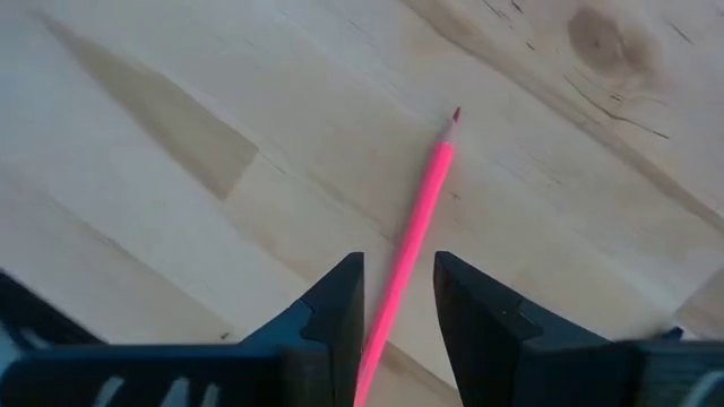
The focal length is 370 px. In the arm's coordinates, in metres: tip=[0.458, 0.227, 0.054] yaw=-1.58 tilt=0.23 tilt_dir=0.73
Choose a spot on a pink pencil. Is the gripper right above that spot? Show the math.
Pink pencil: pixel (444, 153)
Where the gripper would land: (412, 224)
Offset right in the picture ≈ 0.013 m
Offset up in the picture ≈ 0.030 m
Picture right, in the arm's axes = (cos(yaw), sin(yaw)) = (cos(-1.58), sin(-1.58)) = (-0.009, -1.000)
Picture up, in the arm's axes = (-sin(yaw), cos(yaw)) = (1.000, -0.009)
Move = offset right × picture right + offset up × picture up = 0.013 × (-0.009, -1.000) + 0.030 × (1.000, -0.009) = (0.030, -0.013) m
New position = tip + move = (0.458, 0.227) + (0.030, -0.013) = (0.488, 0.214) m
Length of the move = √(0.030² + (-0.013)²) = 0.033 m
Lined up (within 0.02 m)? 0.033 ≥ 0.02, so no
